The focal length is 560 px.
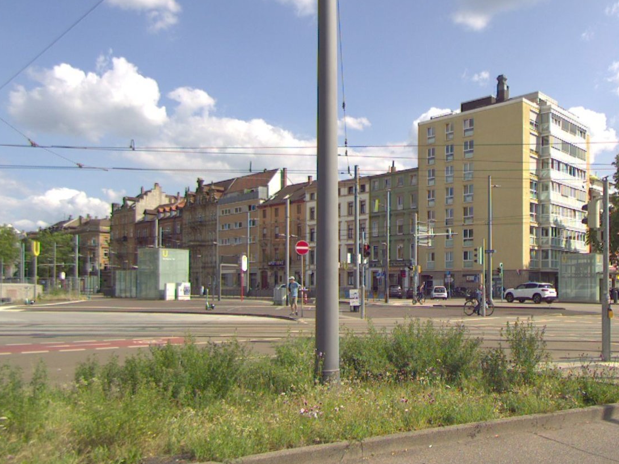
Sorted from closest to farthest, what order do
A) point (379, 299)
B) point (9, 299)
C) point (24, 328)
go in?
1. point (24, 328)
2. point (9, 299)
3. point (379, 299)

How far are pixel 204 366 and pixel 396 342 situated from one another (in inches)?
108

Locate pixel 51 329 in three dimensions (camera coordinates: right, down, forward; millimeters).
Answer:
(-7457, 2777, 17255)

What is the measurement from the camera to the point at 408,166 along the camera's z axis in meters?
77.0

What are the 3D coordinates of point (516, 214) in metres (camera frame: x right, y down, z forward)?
(24.48, -2.09, 64.06)

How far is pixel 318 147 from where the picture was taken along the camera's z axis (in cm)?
667

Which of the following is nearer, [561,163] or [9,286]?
[9,286]

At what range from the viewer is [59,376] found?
8953mm

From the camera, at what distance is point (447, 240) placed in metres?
71.7

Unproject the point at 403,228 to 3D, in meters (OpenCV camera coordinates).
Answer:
(13.14, -0.50, 77.19)

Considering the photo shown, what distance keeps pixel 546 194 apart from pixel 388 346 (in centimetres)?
6452

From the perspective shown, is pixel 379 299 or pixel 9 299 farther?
pixel 379 299

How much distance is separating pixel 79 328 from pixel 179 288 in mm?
31557

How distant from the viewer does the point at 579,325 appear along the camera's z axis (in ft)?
56.6

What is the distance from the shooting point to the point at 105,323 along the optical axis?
1917 centimetres

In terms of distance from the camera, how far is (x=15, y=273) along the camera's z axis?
169ft

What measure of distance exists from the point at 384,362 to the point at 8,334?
12.2 metres

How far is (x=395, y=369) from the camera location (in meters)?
7.87

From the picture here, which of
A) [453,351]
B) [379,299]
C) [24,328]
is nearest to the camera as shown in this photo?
[453,351]

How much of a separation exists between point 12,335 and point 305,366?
11253mm

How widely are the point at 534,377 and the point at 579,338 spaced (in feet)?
24.1

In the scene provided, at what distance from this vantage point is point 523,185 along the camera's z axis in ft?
213

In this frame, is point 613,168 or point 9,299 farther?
point 613,168
